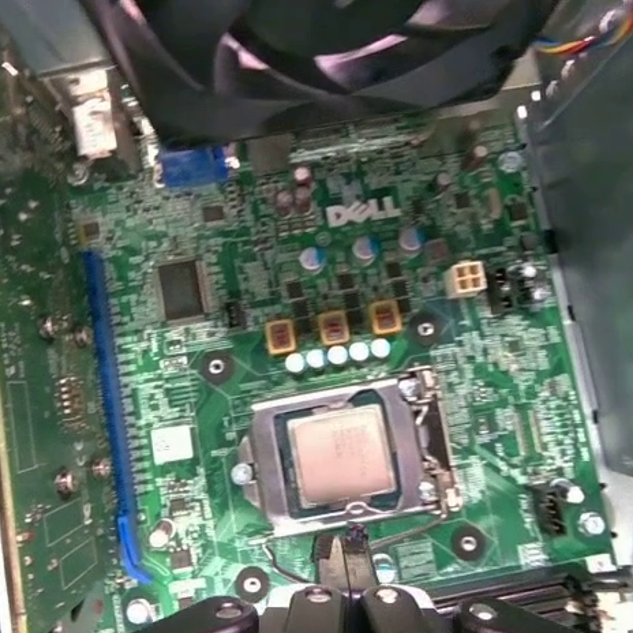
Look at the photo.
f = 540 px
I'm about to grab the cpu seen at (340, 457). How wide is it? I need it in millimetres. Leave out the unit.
32
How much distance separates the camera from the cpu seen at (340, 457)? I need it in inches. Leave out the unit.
7
